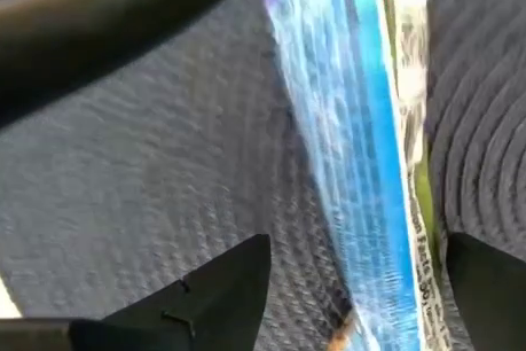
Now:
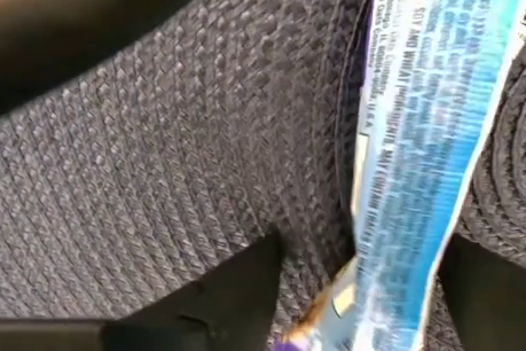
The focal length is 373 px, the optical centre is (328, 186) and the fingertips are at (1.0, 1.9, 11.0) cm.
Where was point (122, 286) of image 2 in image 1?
[138, 282]
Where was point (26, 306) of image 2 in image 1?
[47, 294]
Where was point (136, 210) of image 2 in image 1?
[162, 213]
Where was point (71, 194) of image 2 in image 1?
[105, 193]
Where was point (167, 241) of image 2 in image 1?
[187, 243]
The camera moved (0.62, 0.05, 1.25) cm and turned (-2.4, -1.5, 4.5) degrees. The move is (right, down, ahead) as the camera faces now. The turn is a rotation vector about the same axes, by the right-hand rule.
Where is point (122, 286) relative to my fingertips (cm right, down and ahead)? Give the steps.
Match in image 1: (138, 282)
Lens distortion: small
With the camera's turn undone = (138, 282) rotated by (2.4, 1.5, -4.5) degrees = (159, 278)
Parallax in x = 159 - 122 = 37 px
Pixels from centre = 159 - 328 = -169 px
Depth = (focal length * move right - pixels from centre * move ahead) / parallax = (373 * 0.62 - (-169) * 1.25) / 37 = (231.26 - (-211.25)) / 37 = 442.51 / 37 = 12.0 cm
Right of the camera = (x - centre x) * depth / focal length = (122 - 328) * 12.0 / 373 = -6.6 cm
Down from the camera = (y - centre y) * depth / focal length = (286 - 186) * 12.0 / 373 = 3.2 cm
From the fingertips = (right, down, depth) - fingertips = (-6.6, 3.2, 12.0) - (1.0, 1.9, 11.0) = (-7.6, 1.3, 1.0) cm
Between the fingers? no
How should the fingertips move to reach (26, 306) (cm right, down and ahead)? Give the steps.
Match in image 1: (47, 294)
Lens distortion: small
With the camera's turn undone = (47, 294) rotated by (2.4, 1.5, -4.5) degrees = (74, 296)
Parallax in x = 74 - 26 = 48 px
Pixels from centre = 74 - 328 = -254 px
Depth = (focal length * move right - pixels from centre * move ahead) / parallax = (373 * 0.62 - (-254) * 1.25) / 48 = (231.26 - (-317.5)) / 48 = 548.76 / 48 = 11.4 cm
Right of the camera: about -9.4 cm
Down from the camera: about 3.7 cm
From the fingertips = (right, down, depth) - fingertips = (-9.4, 3.7, 11.4) - (1.0, 1.9, 11.0) = (-10.4, 1.8, 0.4) cm
Between the fingers? no
